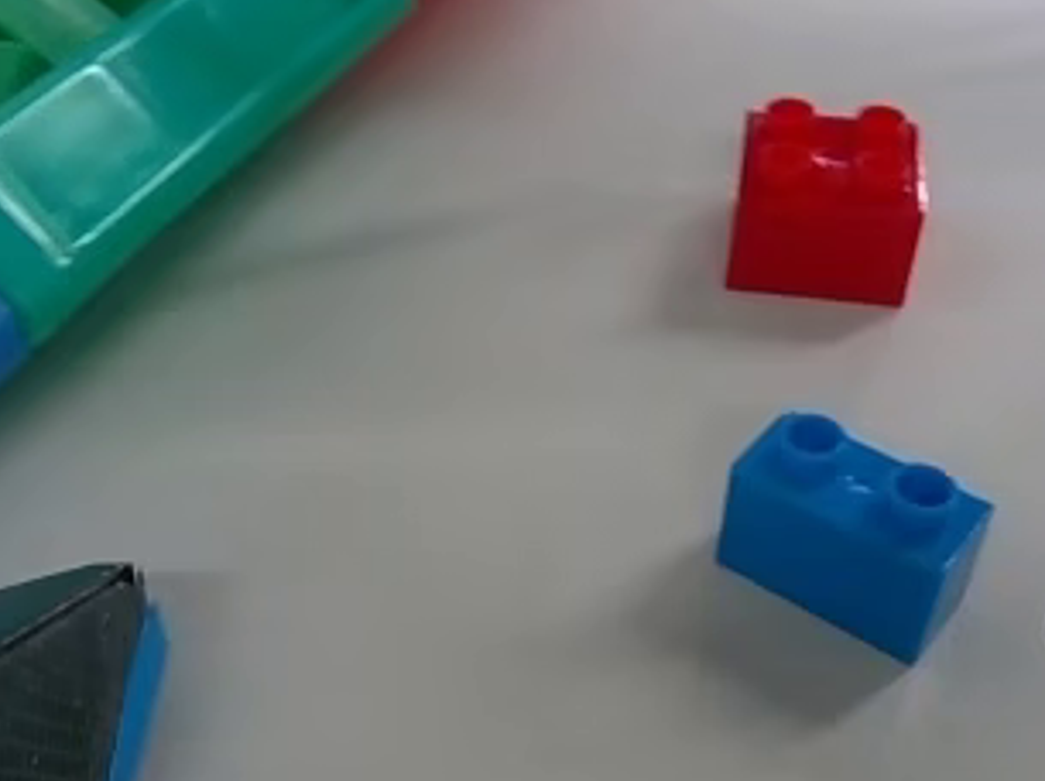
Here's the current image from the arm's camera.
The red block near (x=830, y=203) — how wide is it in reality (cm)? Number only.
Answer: 3.1
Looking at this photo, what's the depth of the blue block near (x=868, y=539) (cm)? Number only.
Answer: 18.3
